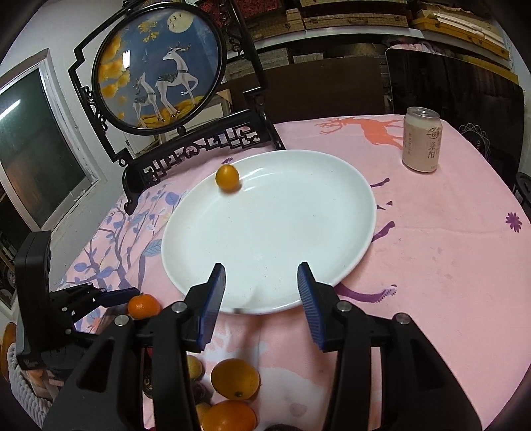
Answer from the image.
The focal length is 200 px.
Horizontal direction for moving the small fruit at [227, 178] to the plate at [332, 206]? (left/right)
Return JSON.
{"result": "right"}
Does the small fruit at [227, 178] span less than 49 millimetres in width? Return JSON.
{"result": true}
